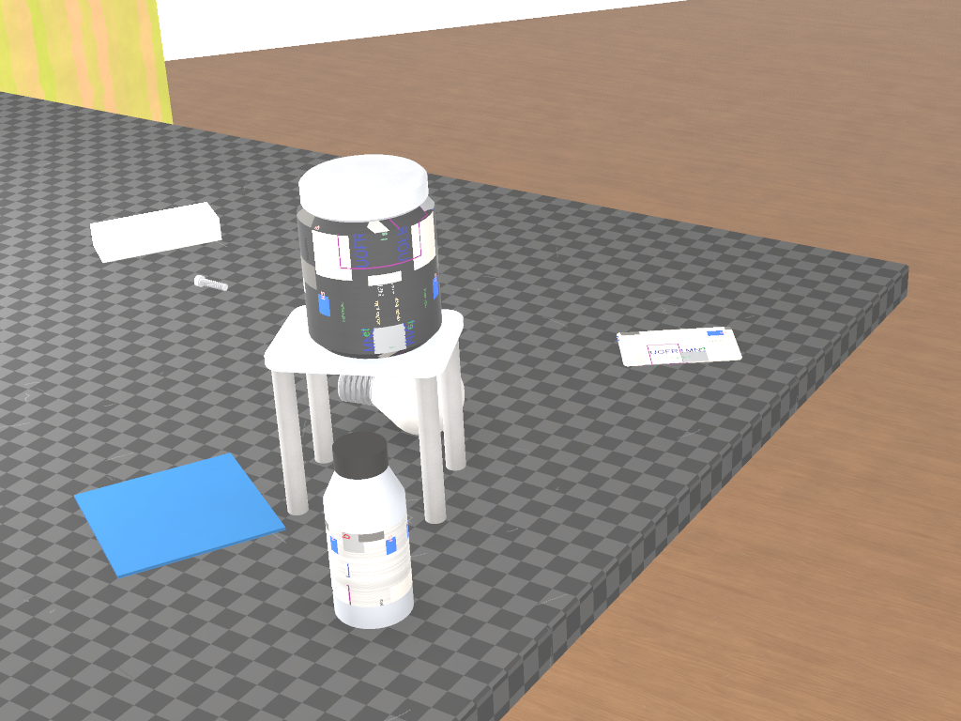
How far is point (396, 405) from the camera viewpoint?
112.0 cm

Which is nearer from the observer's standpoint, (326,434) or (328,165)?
(328,165)

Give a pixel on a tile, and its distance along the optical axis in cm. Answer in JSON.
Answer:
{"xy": [176, 514], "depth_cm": 106.7}

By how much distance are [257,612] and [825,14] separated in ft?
12.680

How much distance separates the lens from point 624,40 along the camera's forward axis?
173.50 inches

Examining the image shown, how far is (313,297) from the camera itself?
1.003m

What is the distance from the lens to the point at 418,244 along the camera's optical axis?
3.232 feet

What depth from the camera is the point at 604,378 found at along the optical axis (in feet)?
3.963

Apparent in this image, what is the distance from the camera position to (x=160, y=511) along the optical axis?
3.518 ft

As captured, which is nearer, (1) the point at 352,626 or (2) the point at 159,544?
(1) the point at 352,626

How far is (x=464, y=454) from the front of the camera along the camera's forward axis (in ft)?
3.617

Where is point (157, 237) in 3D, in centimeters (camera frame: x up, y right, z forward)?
(10.5, -27.6, 144.6)

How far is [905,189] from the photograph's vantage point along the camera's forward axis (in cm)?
340.2

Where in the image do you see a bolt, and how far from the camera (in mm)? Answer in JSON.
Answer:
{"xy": [209, 283], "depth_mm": 1375}

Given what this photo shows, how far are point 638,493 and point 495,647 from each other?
0.179m

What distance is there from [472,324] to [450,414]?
222mm

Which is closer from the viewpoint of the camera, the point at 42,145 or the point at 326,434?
the point at 326,434

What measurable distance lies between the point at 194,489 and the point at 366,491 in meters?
0.214

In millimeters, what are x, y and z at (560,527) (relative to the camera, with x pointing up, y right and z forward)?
(-102, 49, 1038)
